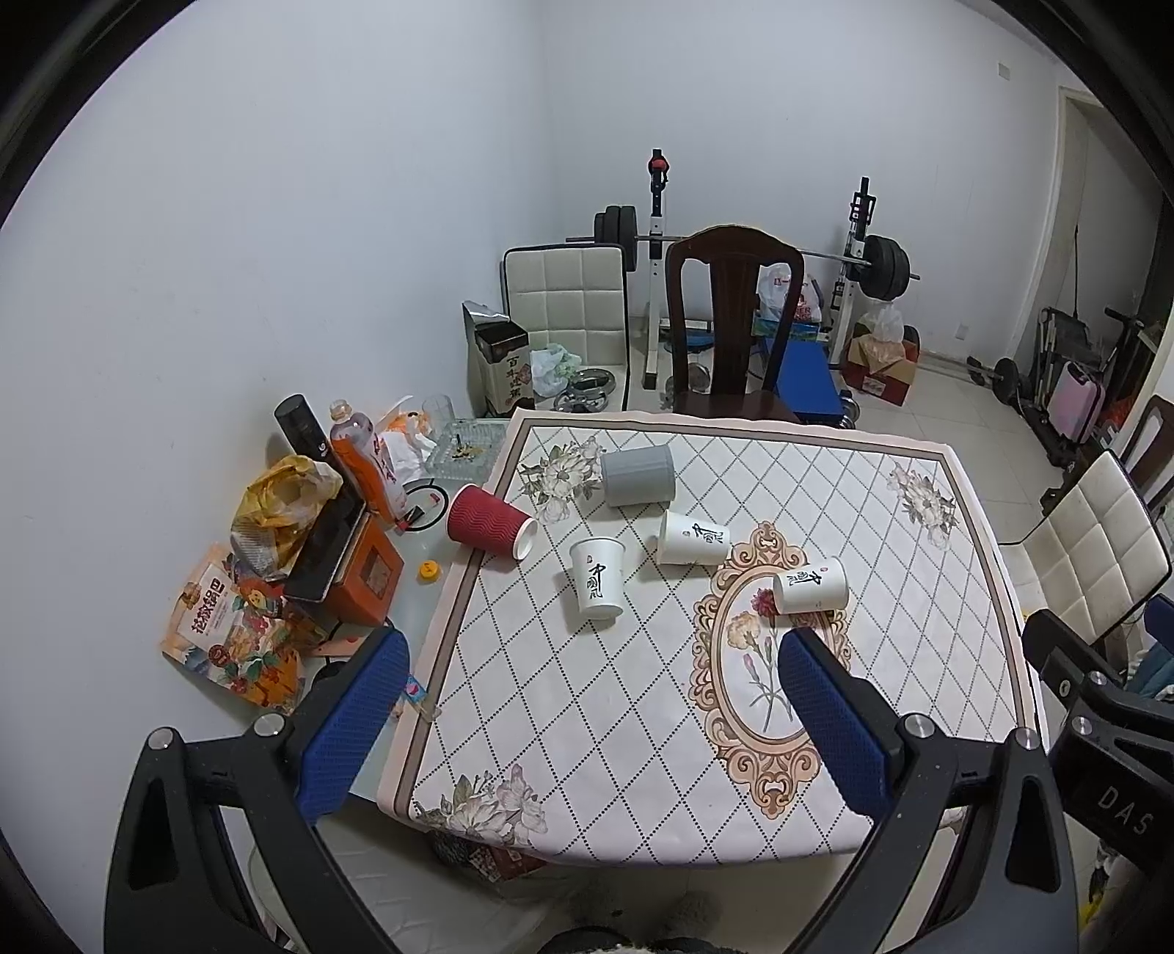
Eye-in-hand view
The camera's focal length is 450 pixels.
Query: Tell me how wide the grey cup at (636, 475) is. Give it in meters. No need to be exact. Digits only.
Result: 0.10
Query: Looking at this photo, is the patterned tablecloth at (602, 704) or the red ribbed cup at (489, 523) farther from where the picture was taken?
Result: red ribbed cup
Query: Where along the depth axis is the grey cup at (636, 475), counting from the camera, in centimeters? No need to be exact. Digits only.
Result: 60
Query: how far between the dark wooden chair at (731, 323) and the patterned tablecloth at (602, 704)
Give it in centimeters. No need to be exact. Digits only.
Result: 109
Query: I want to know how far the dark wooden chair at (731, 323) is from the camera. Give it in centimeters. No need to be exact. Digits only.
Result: 118
